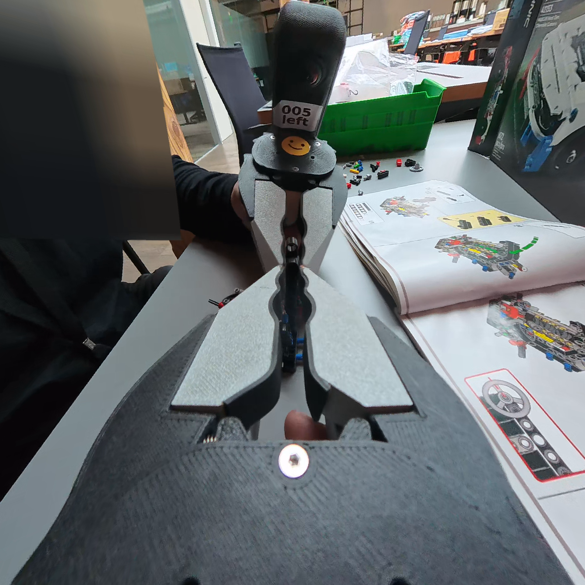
Prompt: How far would I have to move to get from the point at (15, 335) to the point at (71, 429) in a straight line? Report lengths in m. Digits only.
Response: 0.101

Prompt: How far would I have to move to get from the point at (485, 4) to the point at (333, 93) in a straight line? Report lengths in m. Digits only.
Response: 7.316

Prompt: How far would I have to move to get from the point at (60, 284) to the point at (467, 147) in a straight line? Report lengths in m. Digits only.
Response: 0.716

Prompt: Work out how far the point at (333, 93) is from the camera's viewpoint. Report lengths in m. Digits only.
Response: 0.563

Prompt: Camera distance of the point at (485, 4)? Report lengths in m. Digits only.
Response: 4.612

Prompt: ok so the point at (71, 429) and the point at (60, 284), which one is further away from the camera in this shot
Response: point at (60, 284)

Prompt: The point at (553, 406) nearer to the lens than the point at (15, 335)? Reply YES or NO.
Response: YES

